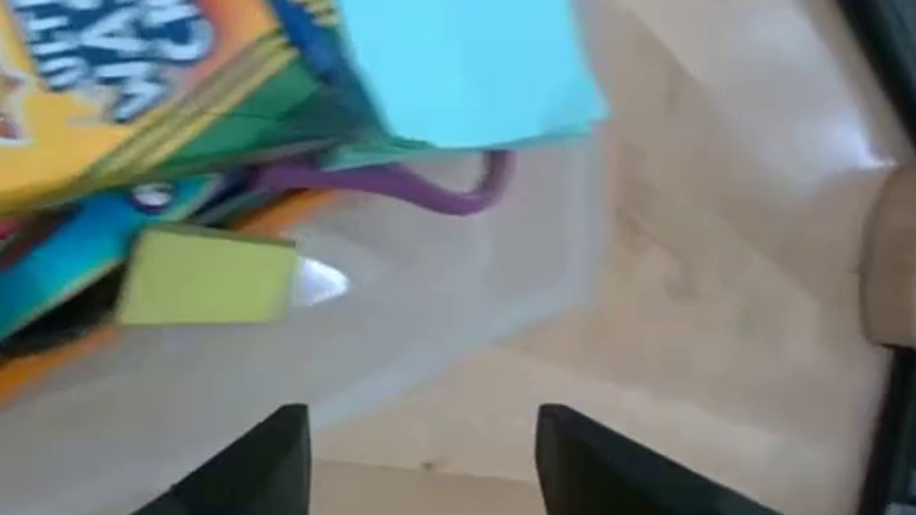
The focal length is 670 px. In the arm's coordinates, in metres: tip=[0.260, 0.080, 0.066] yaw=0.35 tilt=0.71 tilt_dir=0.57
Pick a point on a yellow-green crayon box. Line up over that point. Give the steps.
Yellow-green crayon box: at (11, 67)
Going straight down, the gripper lands at: (211, 351)
Gap right in the picture ≈ -0.049 m
Gap up in the picture ≈ 0.057 m
Picture right, in the arm's axes = (cos(yaw), sin(yaw)) = (cos(0.35), sin(0.35)) = (0.939, 0.343)
Picture up, in the arm's axes = (-sin(yaw), cos(yaw)) = (-0.343, 0.939)
Move = gap right × picture right + gap up × picture up = -0.049 × (0.939, 0.343) + 0.057 × (-0.343, 0.939) = (-0.066, 0.037) m
New position = tip + move = (0.260, 0.080) + (-0.066, 0.037) = (0.194, 0.117) m
Length of the move = √((-0.066)² + 0.037²) = 0.076 m
Lined up already (within 0.02 m)? 0.076 ≥ 0.02, so no
